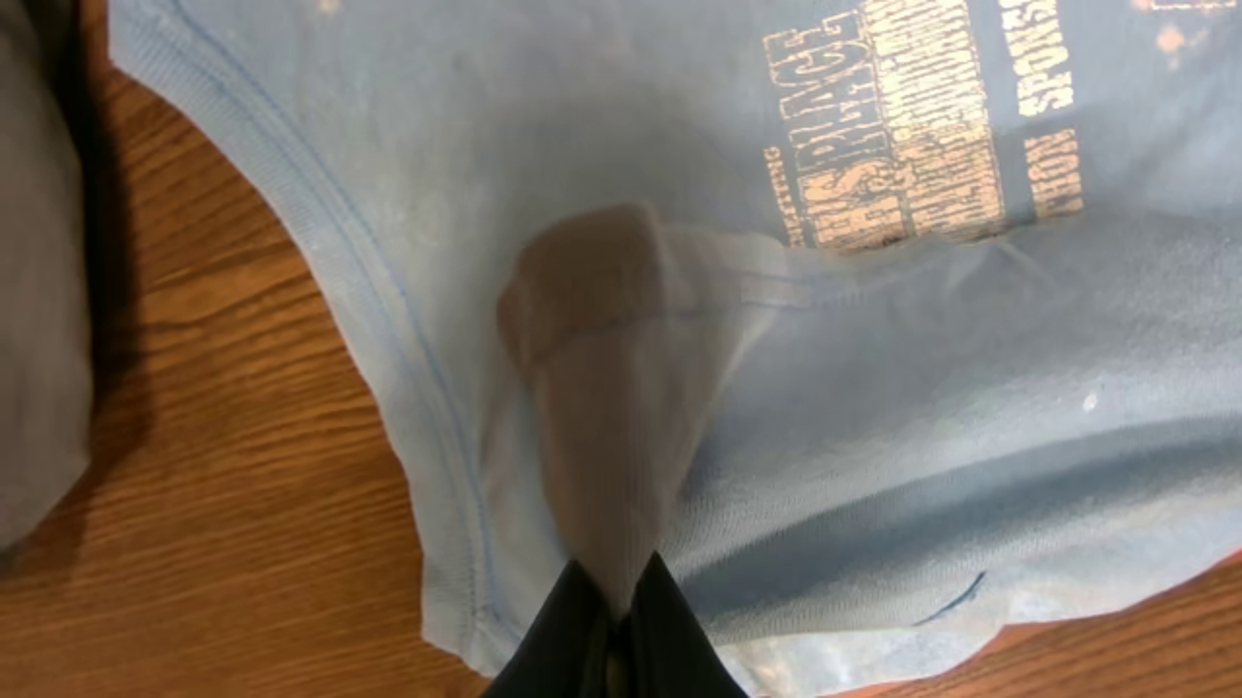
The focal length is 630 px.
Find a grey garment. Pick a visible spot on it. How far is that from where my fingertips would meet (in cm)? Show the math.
Where the fingertips would meet: at (617, 573), depth ≈ 9.5 cm
Grey garment: at (45, 328), depth ≈ 15.9 cm
Ahead = object depth - fingertip depth = 15.9 - 9.5 = 6.4 cm
Right of the fingertips ≈ -14.6 cm
Down from the fingertips ≈ -3.9 cm
Distance = √(ahead² + right² + down²) = √(6.4² + (-14.6)² + (-3.9)²) = 16.4 cm
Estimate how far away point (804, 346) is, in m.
0.175
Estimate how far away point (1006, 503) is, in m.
0.180
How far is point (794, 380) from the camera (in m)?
0.176
